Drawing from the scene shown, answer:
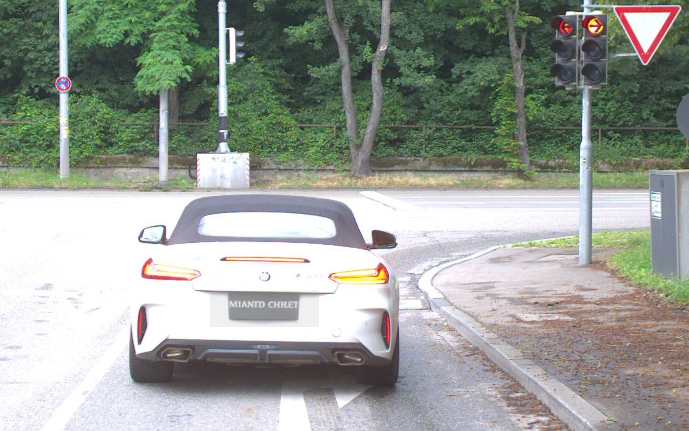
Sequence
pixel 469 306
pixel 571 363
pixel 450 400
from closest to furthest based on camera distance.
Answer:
pixel 450 400
pixel 571 363
pixel 469 306

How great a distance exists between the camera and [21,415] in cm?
1013

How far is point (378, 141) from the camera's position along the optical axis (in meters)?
46.8

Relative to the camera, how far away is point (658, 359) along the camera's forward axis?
12.6m

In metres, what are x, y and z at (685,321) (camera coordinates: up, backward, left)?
(-0.95, -15.38, -3.10)

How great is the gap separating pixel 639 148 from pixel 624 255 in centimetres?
2616

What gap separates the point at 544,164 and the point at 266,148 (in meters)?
7.76

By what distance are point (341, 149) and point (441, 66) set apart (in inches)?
145

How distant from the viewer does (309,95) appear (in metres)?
50.1

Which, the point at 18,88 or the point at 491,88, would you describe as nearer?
the point at 491,88

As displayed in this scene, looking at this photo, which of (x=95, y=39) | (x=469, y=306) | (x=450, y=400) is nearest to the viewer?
(x=450, y=400)

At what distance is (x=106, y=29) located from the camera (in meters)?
46.9

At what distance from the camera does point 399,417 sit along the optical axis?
1060cm

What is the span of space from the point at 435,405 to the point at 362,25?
36324mm

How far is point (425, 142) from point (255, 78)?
17.0 ft

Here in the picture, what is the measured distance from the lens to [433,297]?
749 inches

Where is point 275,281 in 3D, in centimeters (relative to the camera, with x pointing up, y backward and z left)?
(-43, -1100, 45)

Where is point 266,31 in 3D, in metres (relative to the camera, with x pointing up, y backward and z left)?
(5.41, -49.85, 2.30)

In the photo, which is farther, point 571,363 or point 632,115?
point 632,115

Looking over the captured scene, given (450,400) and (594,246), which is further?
(594,246)

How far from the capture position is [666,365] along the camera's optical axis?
12168mm

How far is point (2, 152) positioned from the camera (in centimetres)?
4695

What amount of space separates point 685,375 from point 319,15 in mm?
40233
